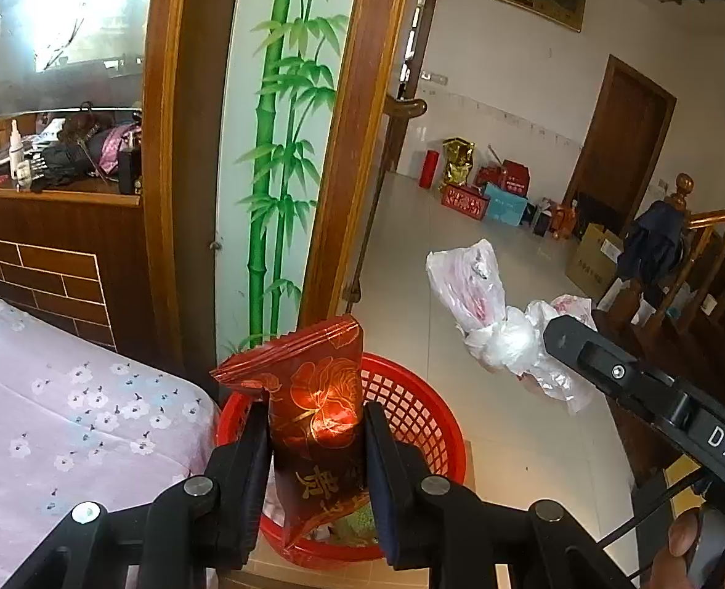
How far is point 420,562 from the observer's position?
0.064m

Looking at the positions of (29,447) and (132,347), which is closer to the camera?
(29,447)

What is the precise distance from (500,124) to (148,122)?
374.7 centimetres

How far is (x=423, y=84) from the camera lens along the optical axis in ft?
10.957

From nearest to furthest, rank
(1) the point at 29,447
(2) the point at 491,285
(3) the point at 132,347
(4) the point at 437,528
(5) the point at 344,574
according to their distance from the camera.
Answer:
(4) the point at 437,528 < (2) the point at 491,285 < (1) the point at 29,447 < (5) the point at 344,574 < (3) the point at 132,347

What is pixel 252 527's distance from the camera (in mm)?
71

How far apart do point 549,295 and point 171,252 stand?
2547 millimetres

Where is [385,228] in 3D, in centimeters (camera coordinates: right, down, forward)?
(17.0, -46.8, 265.9)

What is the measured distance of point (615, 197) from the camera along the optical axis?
11.297 ft

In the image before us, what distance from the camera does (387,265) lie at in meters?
2.229

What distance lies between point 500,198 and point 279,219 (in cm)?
318.7

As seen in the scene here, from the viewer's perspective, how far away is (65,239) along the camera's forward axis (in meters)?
0.480

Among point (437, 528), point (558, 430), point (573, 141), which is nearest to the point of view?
point (437, 528)

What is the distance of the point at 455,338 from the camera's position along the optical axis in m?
1.803

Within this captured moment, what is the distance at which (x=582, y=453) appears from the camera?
4.478 ft

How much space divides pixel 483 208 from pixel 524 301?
131.7cm

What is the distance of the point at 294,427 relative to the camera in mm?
99

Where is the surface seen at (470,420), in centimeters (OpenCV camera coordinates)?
(43.8, 48.9, 140.1)

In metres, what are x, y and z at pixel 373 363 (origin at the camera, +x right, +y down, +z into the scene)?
(0.012, 0.069, 0.377)

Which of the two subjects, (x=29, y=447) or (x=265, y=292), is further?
(x=265, y=292)

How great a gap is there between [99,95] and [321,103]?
419mm

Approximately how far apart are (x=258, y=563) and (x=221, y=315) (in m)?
0.505
